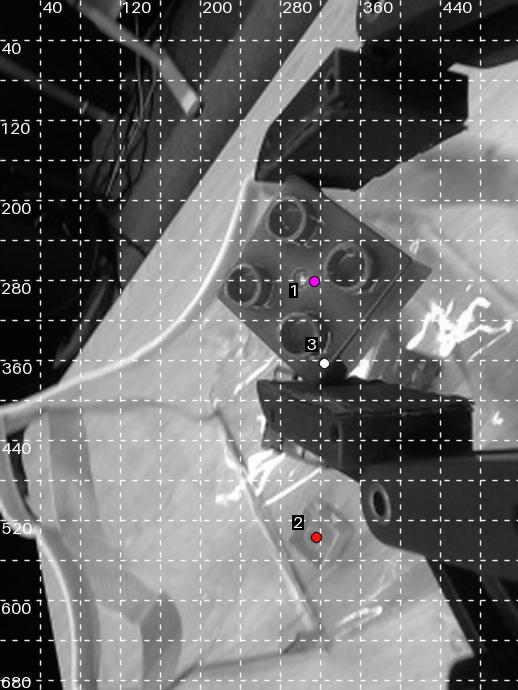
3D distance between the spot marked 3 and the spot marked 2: 10.8in
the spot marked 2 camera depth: 12.9in
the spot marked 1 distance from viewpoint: 3.5in
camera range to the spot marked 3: 3.4in
